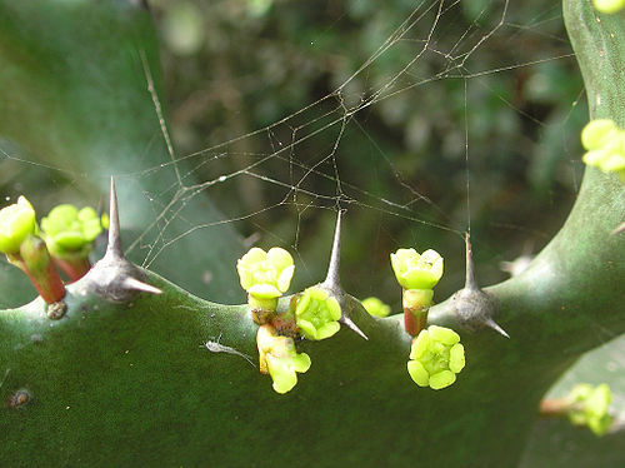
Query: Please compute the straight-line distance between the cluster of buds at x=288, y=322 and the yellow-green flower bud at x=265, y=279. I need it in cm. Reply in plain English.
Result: The actual distance between the cluster of buds at x=288, y=322 and the yellow-green flower bud at x=265, y=279 is close to 0.5 cm.
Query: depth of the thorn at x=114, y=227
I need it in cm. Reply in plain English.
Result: The range from the camera to the thorn at x=114, y=227 is 11.1 cm.
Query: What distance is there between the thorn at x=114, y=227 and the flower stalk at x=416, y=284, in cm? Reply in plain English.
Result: From the thorn at x=114, y=227 to the flower stalk at x=416, y=284 it is 2.9 cm.
